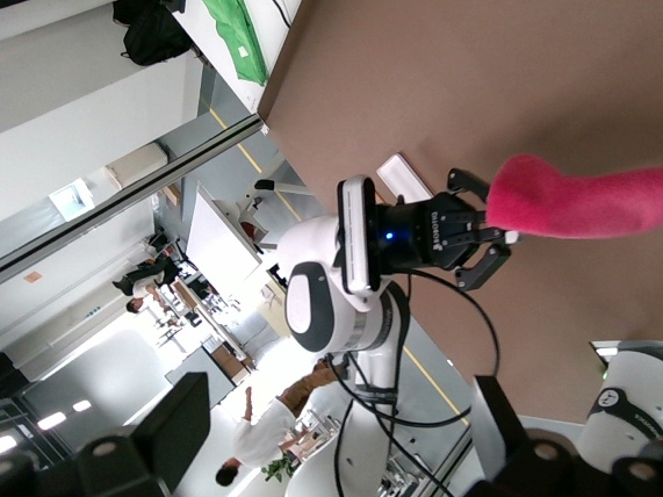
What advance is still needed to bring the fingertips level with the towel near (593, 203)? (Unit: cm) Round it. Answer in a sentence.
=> Ignoring sideways offset, the towel near (593, 203) is ahead of the fingertips along the approach axis by 28 centimeters.
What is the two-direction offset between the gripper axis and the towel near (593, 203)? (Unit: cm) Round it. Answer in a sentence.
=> To center the towel near (593, 203) on the tool axis, the gripper moves 23 centimeters to the right and 4 centimeters up.
